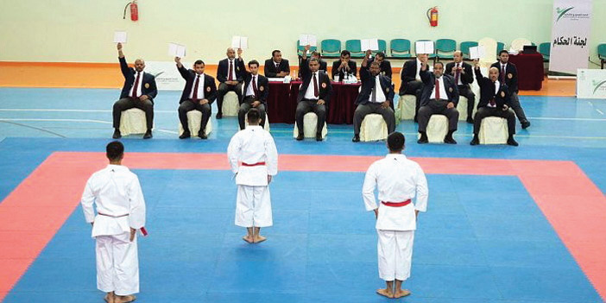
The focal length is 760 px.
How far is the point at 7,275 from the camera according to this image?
341 inches

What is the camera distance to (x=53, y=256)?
9.22 meters

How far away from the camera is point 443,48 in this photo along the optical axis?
78.9ft

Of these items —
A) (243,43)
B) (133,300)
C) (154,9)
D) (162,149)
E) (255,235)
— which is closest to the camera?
(133,300)

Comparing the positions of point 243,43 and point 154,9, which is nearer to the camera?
point 243,43

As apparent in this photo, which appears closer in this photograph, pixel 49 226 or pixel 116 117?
pixel 49 226

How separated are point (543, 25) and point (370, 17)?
5.48 meters

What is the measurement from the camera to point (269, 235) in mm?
10031

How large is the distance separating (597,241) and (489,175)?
315cm

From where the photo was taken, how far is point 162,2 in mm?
24453

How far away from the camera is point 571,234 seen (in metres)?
10.2

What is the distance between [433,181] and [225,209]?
11.8 ft

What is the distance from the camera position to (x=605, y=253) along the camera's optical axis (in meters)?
9.55

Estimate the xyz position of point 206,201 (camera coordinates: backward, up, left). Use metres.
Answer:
(-11.41, -0.75, 1.44)

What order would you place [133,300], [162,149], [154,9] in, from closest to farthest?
[133,300], [162,149], [154,9]

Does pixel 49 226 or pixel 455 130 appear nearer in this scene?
pixel 49 226

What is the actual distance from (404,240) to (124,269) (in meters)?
2.88

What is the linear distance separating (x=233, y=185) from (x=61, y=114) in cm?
727

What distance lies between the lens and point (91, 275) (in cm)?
864

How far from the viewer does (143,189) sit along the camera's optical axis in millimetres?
11969

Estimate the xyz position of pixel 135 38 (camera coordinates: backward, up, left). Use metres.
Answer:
(-24.77, 3.66, 5.41)

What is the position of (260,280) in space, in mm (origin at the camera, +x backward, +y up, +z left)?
(-8555, -1449, 478)

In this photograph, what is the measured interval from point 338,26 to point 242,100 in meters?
8.69
